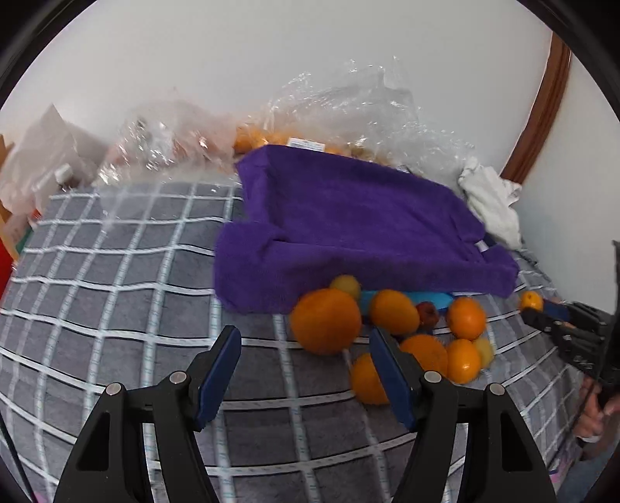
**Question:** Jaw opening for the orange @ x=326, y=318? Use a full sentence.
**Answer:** The orange @ x=326, y=318 is roughly 41 millimeters across.

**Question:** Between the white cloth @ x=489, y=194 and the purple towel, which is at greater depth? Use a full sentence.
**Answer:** Looking at the white cloth @ x=489, y=194 and the purple towel, the one further back is the white cloth.

